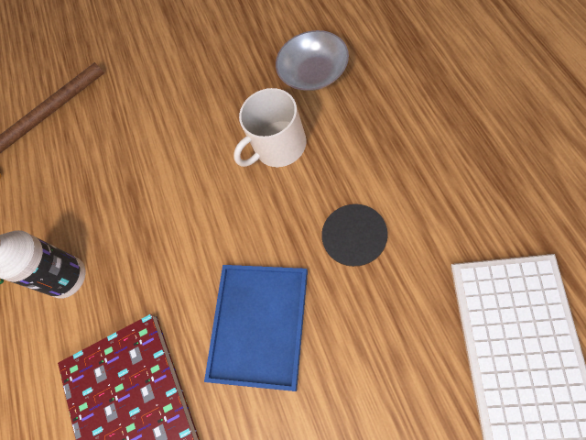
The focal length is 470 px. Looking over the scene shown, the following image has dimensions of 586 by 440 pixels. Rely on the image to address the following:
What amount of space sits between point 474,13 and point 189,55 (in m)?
0.509

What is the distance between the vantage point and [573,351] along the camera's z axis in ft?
1.855

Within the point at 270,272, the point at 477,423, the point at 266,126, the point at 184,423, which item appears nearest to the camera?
the point at 477,423

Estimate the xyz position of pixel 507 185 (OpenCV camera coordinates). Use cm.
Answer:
(30.6, -4.9, 67.2)

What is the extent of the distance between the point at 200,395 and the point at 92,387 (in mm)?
153

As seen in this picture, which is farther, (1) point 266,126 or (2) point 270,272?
(1) point 266,126

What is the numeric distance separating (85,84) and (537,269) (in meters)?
0.820

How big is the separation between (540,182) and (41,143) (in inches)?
33.07

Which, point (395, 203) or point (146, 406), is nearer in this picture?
point (146, 406)

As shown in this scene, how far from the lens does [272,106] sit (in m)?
0.744

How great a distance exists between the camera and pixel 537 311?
1.926 feet

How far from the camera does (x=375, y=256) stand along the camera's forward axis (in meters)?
0.665

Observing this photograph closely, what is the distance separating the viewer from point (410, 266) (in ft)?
2.148

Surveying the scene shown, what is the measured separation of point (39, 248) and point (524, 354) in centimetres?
64.7

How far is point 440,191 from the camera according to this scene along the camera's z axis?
688 millimetres

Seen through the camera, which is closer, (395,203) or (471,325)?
(471,325)

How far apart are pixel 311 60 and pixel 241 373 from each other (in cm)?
52.4

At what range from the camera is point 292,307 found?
0.661 metres

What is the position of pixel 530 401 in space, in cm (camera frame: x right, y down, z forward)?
(27.8, 21.1, 55.2)

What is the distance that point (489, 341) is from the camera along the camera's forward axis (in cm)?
58.7

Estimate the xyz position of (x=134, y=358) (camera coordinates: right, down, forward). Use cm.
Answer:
(-22.2, 19.4, 65.9)

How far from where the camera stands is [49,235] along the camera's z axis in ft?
2.585

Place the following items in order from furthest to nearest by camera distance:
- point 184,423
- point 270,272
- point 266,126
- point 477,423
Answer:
point 266,126 → point 270,272 → point 184,423 → point 477,423
